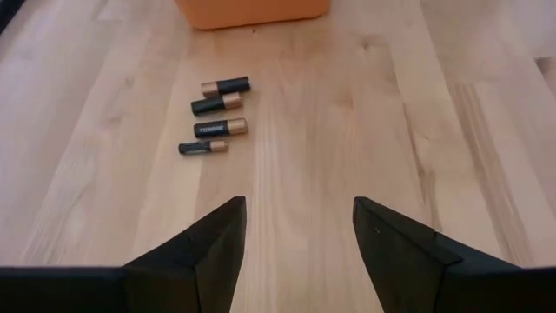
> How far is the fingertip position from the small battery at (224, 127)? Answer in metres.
0.177 m
